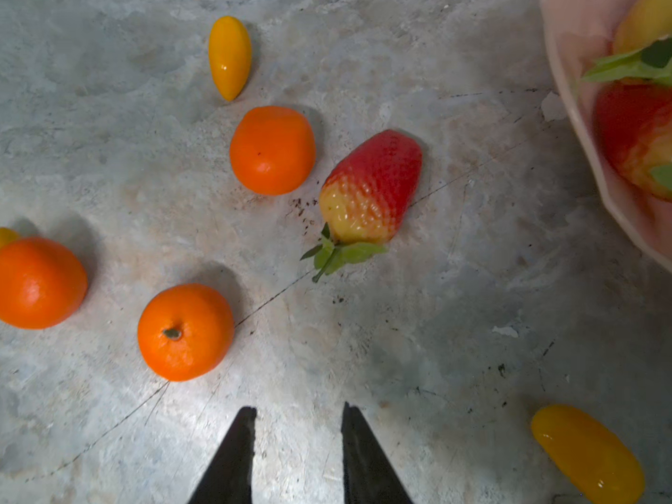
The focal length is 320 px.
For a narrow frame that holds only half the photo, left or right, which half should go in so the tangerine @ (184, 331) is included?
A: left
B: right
A
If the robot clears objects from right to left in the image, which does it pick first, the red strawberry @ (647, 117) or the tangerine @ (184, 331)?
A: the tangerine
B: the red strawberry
B
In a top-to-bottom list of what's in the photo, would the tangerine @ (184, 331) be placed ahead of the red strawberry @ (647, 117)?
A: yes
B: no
B
